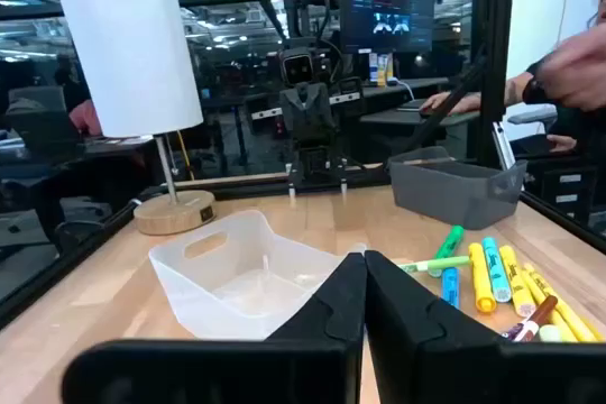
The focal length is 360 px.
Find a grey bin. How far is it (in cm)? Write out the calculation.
Position in the image: (465, 194)
Edges: (391, 177), (517, 198)
Size in pixels = √((517 - 391)² + (198 - 177)²) = 128 px
Real size ≈ 20.4 cm
Depth = focal length · real size / size in pixels = 360 · 20.4 / 128 = 57.4 cm
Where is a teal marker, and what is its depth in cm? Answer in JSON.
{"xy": [497, 273], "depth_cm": 40.4}
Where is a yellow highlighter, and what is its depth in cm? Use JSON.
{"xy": [581, 331], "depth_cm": 31.7}
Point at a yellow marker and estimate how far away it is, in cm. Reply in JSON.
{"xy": [524, 304], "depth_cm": 36.3}
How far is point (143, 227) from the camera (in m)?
0.613
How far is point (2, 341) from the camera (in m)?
0.375
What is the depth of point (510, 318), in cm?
36.0
